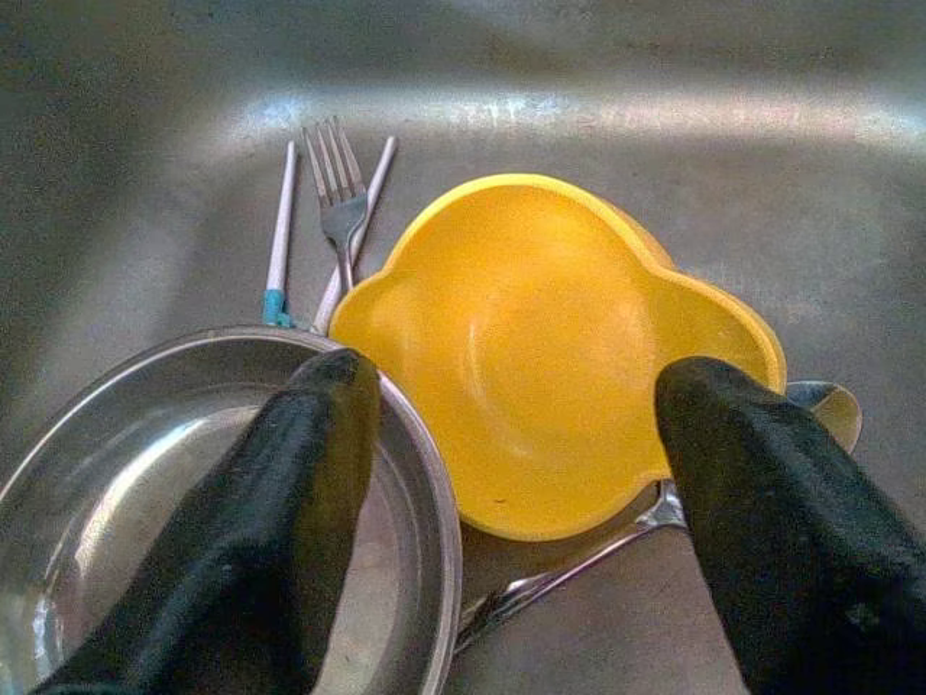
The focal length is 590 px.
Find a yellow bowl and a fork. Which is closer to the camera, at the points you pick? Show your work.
Yellow bowl: at (543, 356), depth ≈ 19.3 cm
Fork: at (334, 188), depth ≈ 26.0 cm
Compare the depths: 19.3 < 26.0
Closer: yellow bowl
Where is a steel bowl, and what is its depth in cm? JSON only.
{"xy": [142, 500], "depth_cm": 20.2}
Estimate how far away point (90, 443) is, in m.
0.199
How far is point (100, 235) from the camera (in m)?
0.240
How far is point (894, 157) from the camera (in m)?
0.227
